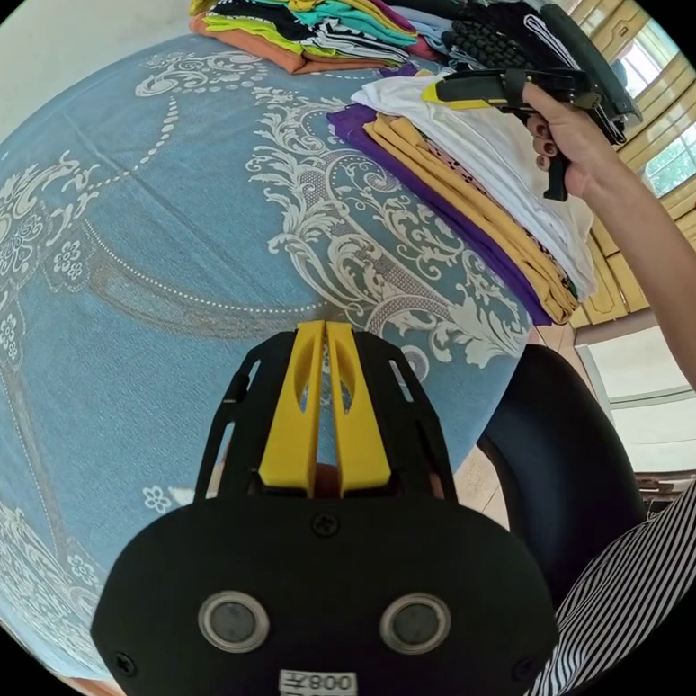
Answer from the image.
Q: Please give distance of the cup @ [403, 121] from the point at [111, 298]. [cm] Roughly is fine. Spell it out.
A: Not in this picture.
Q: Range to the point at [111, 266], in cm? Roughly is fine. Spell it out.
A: Nineteen centimetres.
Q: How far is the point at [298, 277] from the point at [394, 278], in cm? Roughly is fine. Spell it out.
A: Ten centimetres.
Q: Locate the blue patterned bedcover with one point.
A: [115, 255]
